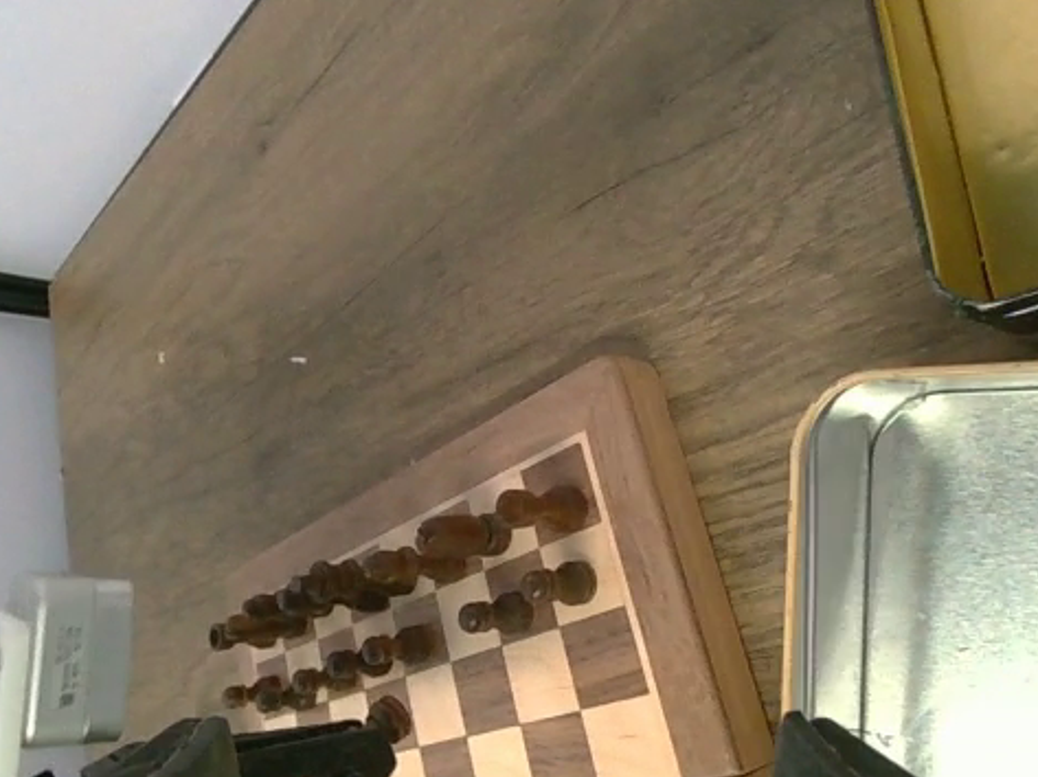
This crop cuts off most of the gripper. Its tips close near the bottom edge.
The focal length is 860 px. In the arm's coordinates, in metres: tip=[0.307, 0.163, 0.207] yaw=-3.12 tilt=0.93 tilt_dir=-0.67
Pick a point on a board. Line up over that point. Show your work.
Board: pixel (604, 716)
Where the gripper would land: (1017, 643)
Gap right in the picture ≈ -0.121 m
Gap up in the picture ≈ -0.031 m
Picture right, in the arm's axes = (cos(yaw), sin(yaw)) = (cos(-3.12), sin(-3.12)) = (-1.000, -0.022)
Picture up, in the arm's axes = (-sin(yaw), cos(yaw)) = (0.022, -1.000)
Move = gap right · picture right + gap up · picture up = -0.121 · (-1.000, -0.022) + (-0.031) · (0.022, -1.000) = (0.120, 0.034) m
Goal = tip + move = (0.307, 0.163) + (0.120, 0.034) = (0.427, 0.197) m
Length of the move = √(0.120² + 0.034²) = 0.125 m
Lined up before moving (within 0.02 m)? 0.125 ≥ 0.02, so no
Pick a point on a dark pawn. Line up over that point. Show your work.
Dark pawn: pixel (569, 584)
Where the gripper would land: (1017, 643)
Gap right in the picture ≈ -0.127 m
Gap up in the picture ≈ 0.013 m
Picture right, in the arm's axes = (cos(yaw), sin(yaw)) = (cos(-3.12), sin(-3.12)) = (-1.000, -0.022)
Picture up, in the arm's axes = (-sin(yaw), cos(yaw)) = (0.022, -1.000)
Move = gap right · picture right + gap up · picture up = -0.127 · (-1.000, -0.022) + 0.013 · (0.022, -1.000) = (0.127, -0.010) m
Goal = tip + move = (0.307, 0.163) + (0.127, -0.010) = (0.434, 0.153) m
Length of the move = √(0.127² + (-0.010)²) = 0.127 m
Lined up before moving (within 0.02 m)? 0.127 ≥ 0.02, so no
